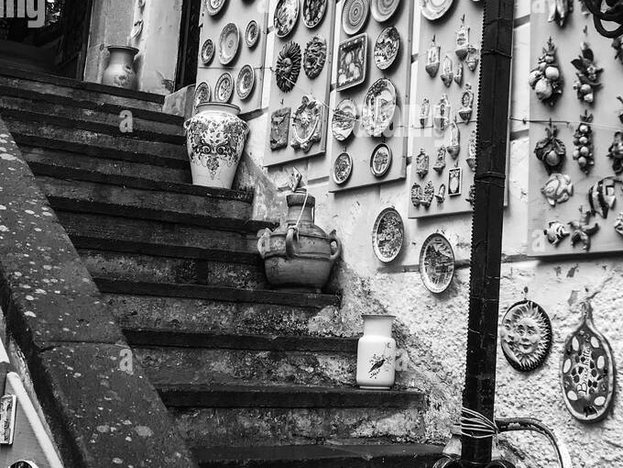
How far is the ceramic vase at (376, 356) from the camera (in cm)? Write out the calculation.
Edge pixels: (376, 314), (376, 388)
Actual size ≈ 30.8 cm
Apparent size = 388 - 314 = 74 px
Focal length ≈ 950 px
Depth = focal length · actual size / apparent size = 950 · 30.8 / 74 = 395.4 cm
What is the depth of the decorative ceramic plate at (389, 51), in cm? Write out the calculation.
Edge pixels: (395, 28), (378, 69)
Actual size ≈ 21.4 cm
Apparent size = √((395 - 378)² + (69 - 28)²) = 44 px
Depth = focal length · actual size / apparent size = 950 · 21.4 / 44 = 462.0 cm
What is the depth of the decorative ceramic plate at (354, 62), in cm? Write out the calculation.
Edge pixels: (354, 36), (350, 89)
Actual size ≈ 26.3 cm
Apparent size = √((354 - 350)² + (89 - 36)²) = 53 px
Depth = focal length · actual size / apparent size = 950 · 26.3 / 53 = 471.4 cm
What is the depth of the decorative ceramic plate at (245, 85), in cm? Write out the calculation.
Edge pixels: (245, 64), (245, 101)
Actual size ≈ 22.2 cm
Apparent size = 101 - 64 = 37 px
Depth = focal length · actual size / apparent size = 950 · 22.2 / 37 = 570.0 cm
